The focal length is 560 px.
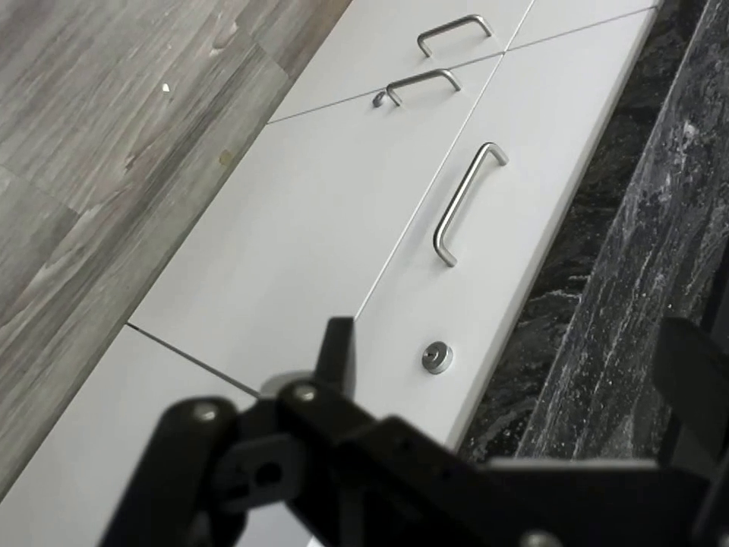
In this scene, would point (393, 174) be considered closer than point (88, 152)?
Yes

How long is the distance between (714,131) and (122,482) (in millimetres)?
623

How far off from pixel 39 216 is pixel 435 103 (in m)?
0.700

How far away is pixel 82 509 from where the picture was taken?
0.623 m

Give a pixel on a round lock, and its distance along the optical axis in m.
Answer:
(438, 358), 0.357 m

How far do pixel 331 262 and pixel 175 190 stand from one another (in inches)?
23.93

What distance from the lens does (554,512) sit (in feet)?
0.268

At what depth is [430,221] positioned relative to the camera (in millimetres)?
455

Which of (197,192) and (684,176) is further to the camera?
(197,192)

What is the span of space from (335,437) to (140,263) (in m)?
0.996

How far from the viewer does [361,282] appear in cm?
47.9

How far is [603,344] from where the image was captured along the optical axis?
1.039 feet

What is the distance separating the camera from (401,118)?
59.8cm

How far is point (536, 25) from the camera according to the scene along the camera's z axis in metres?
0.511

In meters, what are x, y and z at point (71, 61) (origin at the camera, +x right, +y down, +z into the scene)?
(-0.473, -0.343, 0.935)

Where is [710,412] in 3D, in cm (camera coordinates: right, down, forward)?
(8.2, 3.3, 12.8)

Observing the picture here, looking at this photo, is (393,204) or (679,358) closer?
(679,358)

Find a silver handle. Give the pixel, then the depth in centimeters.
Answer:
(460,193), 40.7 centimeters

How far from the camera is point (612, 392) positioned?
0.325 metres
